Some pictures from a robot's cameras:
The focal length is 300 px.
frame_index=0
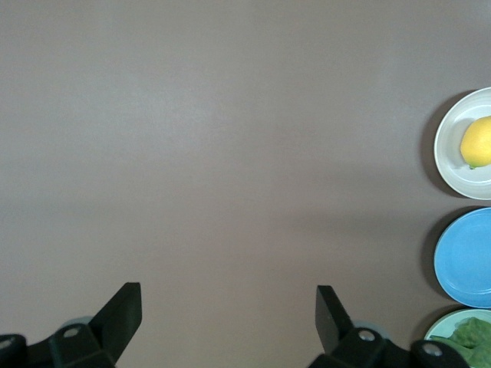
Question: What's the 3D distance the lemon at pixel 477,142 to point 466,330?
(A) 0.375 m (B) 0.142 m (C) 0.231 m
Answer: A

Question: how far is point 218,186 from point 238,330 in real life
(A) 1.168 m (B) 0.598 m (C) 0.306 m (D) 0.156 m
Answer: C

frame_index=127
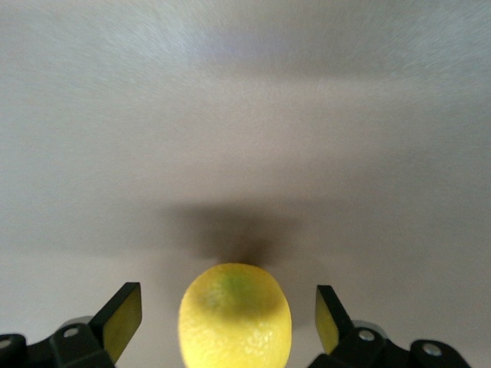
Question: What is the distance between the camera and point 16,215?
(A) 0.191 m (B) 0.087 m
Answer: A

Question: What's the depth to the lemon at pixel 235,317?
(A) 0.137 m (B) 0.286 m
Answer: A

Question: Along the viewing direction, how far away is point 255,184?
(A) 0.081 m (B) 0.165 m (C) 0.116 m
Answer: B

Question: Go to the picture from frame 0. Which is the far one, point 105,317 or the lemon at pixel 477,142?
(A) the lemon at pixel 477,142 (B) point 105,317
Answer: A

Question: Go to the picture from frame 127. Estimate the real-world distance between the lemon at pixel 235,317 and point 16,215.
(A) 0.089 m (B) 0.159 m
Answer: B

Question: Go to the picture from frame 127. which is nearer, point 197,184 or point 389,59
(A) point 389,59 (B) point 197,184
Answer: A

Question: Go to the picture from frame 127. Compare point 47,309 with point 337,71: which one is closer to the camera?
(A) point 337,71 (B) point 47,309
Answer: A

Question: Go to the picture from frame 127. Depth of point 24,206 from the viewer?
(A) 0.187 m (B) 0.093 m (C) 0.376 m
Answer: A

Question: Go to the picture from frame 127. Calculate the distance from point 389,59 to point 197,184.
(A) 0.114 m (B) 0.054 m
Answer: A

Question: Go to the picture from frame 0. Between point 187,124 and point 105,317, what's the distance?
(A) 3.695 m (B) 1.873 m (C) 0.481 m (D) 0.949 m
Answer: C

